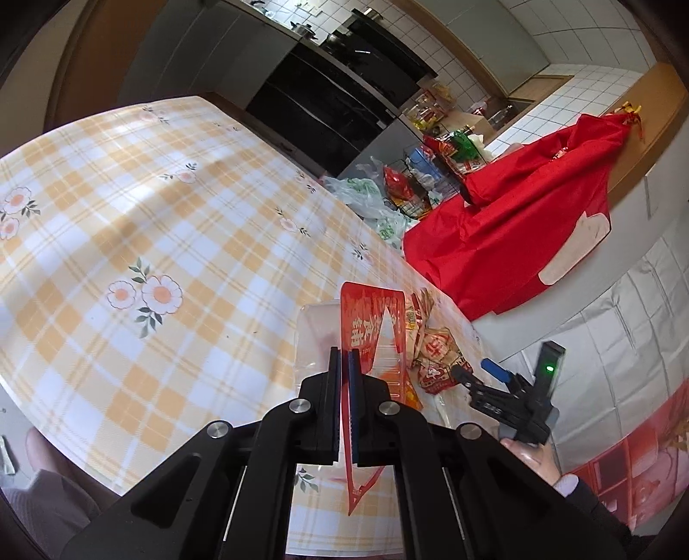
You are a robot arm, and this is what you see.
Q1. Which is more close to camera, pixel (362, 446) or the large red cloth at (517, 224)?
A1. pixel (362, 446)

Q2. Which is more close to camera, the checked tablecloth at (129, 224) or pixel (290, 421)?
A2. pixel (290, 421)

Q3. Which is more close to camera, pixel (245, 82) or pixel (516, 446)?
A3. pixel (516, 446)

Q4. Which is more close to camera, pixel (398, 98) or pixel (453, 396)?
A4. pixel (453, 396)

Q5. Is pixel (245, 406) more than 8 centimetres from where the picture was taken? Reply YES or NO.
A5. YES

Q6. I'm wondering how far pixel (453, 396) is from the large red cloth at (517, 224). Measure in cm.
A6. 43

